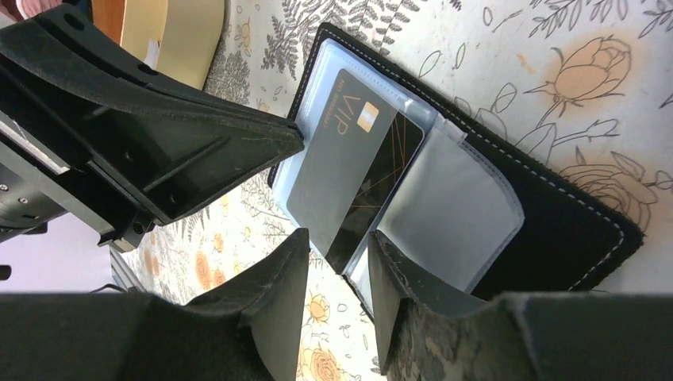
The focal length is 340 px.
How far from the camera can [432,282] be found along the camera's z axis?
0.286 feet

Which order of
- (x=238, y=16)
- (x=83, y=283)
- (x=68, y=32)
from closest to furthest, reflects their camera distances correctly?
(x=68, y=32) < (x=238, y=16) < (x=83, y=283)

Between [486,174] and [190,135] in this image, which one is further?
[190,135]

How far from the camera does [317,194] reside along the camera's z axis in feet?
0.57

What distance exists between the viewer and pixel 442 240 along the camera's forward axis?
5.17 inches

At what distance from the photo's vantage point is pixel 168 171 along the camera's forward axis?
16.5cm

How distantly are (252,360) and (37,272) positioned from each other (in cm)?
83.2

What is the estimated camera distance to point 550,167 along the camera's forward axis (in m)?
0.11

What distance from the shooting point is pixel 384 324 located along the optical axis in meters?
0.09

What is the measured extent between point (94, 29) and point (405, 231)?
0.17 m

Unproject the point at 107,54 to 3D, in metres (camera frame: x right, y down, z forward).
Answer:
(-0.104, -0.063, 0.152)

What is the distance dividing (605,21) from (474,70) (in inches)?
1.52

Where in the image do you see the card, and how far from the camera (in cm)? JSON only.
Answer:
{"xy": [349, 175], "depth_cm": 15.8}

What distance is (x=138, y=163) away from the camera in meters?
0.16

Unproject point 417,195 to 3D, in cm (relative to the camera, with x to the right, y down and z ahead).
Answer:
(3.1, 0.0, 13.6)

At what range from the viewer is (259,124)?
0.533ft

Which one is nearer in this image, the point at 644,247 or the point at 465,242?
the point at 644,247

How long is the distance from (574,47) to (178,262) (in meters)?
0.40
